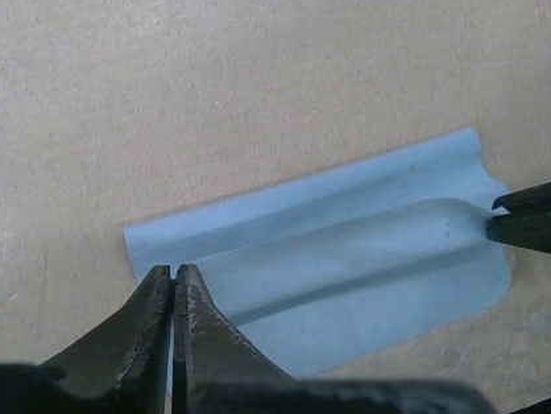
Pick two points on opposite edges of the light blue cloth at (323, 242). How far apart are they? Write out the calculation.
True size ≈ 6.6 cm
Edge pixels: (305, 178), (356, 356)
Apparent size = √((356 − 305)² + (356 − 178)²) = 185 px
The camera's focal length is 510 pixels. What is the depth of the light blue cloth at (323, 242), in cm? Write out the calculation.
Distance = focal length × true size ÷ apparent size = 510 × 6.6 ÷ 185 = 18.2 cm
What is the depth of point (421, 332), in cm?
18.7
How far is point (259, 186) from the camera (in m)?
0.183
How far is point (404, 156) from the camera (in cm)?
18.9
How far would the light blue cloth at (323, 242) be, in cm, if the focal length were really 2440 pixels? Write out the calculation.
Distance = focal length × true size ÷ apparent size = 2440 × 6.6 ÷ 185 = 87.0 cm
